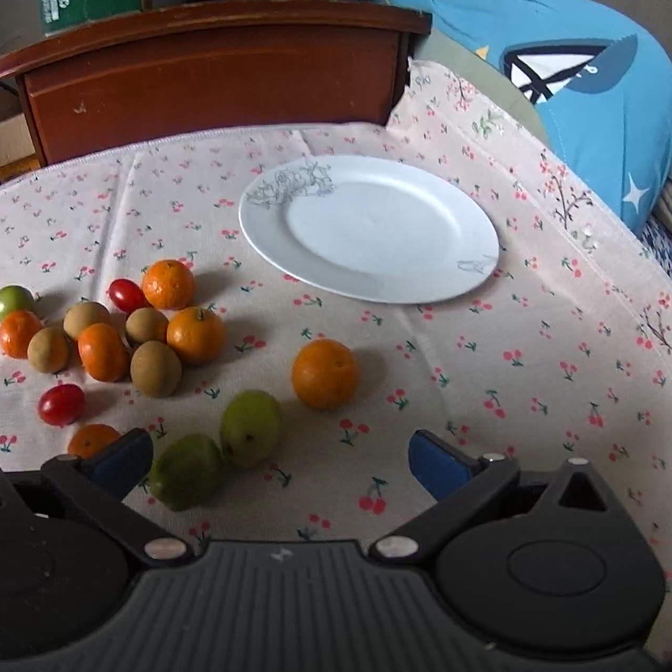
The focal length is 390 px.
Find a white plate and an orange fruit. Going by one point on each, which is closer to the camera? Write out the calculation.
White plate: pixel (372, 229), depth ≈ 29.4 cm
Orange fruit: pixel (325, 370), depth ≈ 18.3 cm
Compare the depths: 18.3 < 29.4
Answer: orange fruit
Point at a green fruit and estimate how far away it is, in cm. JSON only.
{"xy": [184, 477], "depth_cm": 15.6}
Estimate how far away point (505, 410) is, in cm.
19.1
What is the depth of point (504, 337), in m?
0.225
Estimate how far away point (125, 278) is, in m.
0.264
